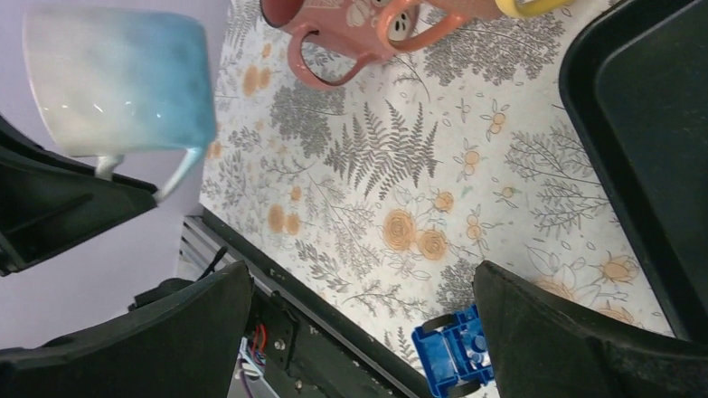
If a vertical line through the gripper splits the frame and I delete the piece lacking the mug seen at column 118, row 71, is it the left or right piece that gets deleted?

right

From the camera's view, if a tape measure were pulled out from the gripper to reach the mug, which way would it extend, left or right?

left

